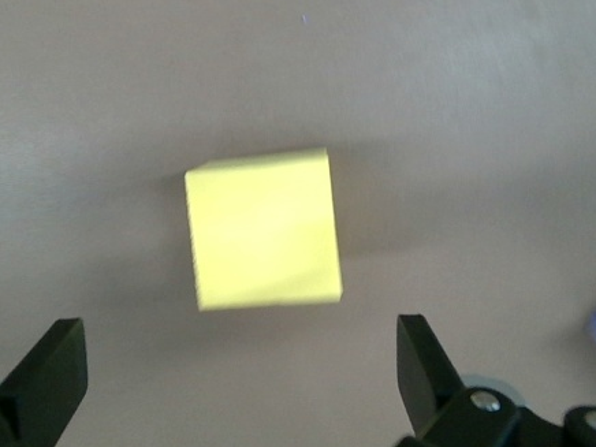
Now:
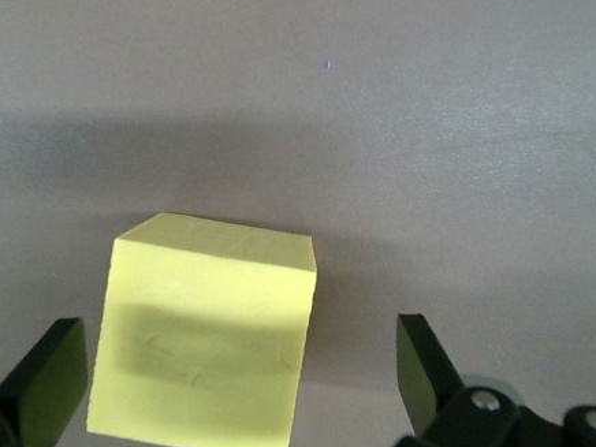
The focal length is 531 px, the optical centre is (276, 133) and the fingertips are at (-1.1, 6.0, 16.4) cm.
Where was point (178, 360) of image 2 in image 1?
[250, 248]
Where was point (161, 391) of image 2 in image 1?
[245, 269]
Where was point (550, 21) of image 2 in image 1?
out of view
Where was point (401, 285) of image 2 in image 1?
[406, 169]
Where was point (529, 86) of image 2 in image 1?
out of view
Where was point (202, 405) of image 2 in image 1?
[274, 273]
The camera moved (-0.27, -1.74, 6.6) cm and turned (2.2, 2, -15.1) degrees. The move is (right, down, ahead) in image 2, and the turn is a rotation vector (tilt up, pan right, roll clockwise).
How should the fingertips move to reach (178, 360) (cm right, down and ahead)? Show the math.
Same point in image 1: (250, 248)
Lens distortion: small
Corrected for the turn = (250, 248) rotated by (-2.2, -2, 15.1) degrees = (199, 256)
Disparity in y = 256 − 360 = -104 px
Pixels from centre = 256 − 133 = 123 px
Depth = (focal length × move down − pixels from centre × move ahead) / disparity = (531 × (-1.74) − 123 × 6.6) / (-104) = (-923.94 − 811.8) / (-104) = -1735.74 / (-104) = 16.7 cm
Right of the camera = (x − centre x) × depth / focal length = (178 − 276) × 16.7 / 531 = -3.1 cm
Down from the camera = (y − centre y) × depth / focal length = (360 − 133) × 16.7 / 531 = 7.1 cm
Offset = (right, down, depth) − fingertips = (-3.1, 7.1, 16.7) − (-1.1, 6.0, 16.4) = (-2.0, 1.1, 0.3) cm
Between the fingers? maybe
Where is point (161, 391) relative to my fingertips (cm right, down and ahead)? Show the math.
Same point in image 1: (245, 269)
Lens distortion: small
Corrected for the turn = (245, 269) rotated by (-2.2, -2, 15.1) degrees = (189, 276)
Disparity in y = 276 − 391 = -115 px
Pixels from centre = 276 − 133 = 143 px
Depth = (focal length × move down − pixels from centre × move ahead) / disparity = (531 × (-1.74) − 143 × 6.6) / (-115) = (-923.94 − 943.8) / (-115) = -1867.74 / (-115) = 16.2 cm
Right of the camera = (x − centre x) × depth / focal length = (161 − 276) × 16.2 / 531 = -3.5 cm
Down from the camera = (y − centre y) × depth / focal length = (391 − 133) × 16.2 / 531 = 7.9 cm
Offset = (right, down, depth) − fingertips = (-3.5, 7.9, 16.2) − (-1.1, 6.0, 16.4) = (-2.4, 1.9, -0.2) cm
Between the fingers? no
